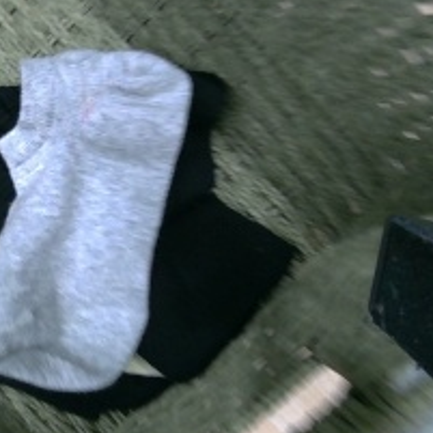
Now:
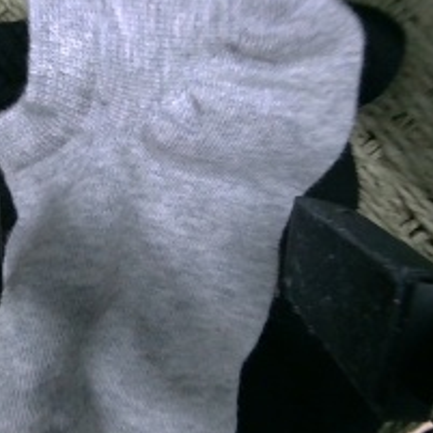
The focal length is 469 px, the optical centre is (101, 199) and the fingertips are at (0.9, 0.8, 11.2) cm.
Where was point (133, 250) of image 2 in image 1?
[80, 204]
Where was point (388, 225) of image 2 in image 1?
[250, 203]
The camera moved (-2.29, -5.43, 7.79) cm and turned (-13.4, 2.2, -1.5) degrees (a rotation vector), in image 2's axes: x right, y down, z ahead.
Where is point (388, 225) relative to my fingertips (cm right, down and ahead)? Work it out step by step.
Match in image 1: (250, 203)
Lens distortion: small
Without the rotation = (250, 203) rotated by (13.4, -2.2, 1.5) degrees = (235, 96)
Shift in x = 235 − 388 = -153 px
Pixels from centre = 235 − 101 = 134 px
Depth = (focal length × move right − pixels from centre × move ahead) / shift = (469 × (-2.29) − 134 × 7.79) / (-153) = (-1074.01 − 1043.86) / (-153) = -2117.87 / (-153) = 13.8 cm
Right of the camera = (x − centre x) × depth / focal length = (388 − 101) × 13.8 / 469 = 8.4 cm
Down from the camera = (y − centre y) × depth / focal length = (225 − 199) × 13.8 / 469 = 0.8 cm
Offset = (right, down, depth) − fingertips = (8.4, 0.8, 13.8) − (0.9, 0.8, 11.2) = (7.5, 0.0, 2.6) cm
Would closing now pinch that exact spot? no
